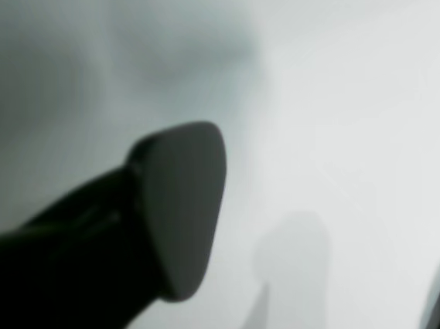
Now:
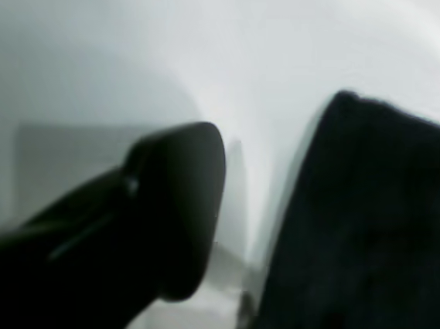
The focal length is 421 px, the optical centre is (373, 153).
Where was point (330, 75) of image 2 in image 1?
out of view
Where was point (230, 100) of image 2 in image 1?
out of view
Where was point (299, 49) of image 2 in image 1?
out of view
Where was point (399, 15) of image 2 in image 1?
out of view
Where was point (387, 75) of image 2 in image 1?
out of view
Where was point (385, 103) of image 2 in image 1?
out of view
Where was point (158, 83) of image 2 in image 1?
out of view
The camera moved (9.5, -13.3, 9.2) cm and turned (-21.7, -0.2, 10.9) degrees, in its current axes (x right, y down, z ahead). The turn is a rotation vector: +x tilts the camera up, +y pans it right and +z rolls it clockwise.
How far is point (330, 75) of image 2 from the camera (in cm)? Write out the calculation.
Same point in image 1: out of view, so can't triangulate
Estimated depth: about 13.6 cm
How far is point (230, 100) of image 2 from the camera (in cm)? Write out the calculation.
Same point in image 1: out of view, so can't triangulate
Estimated depth: about 13.3 cm
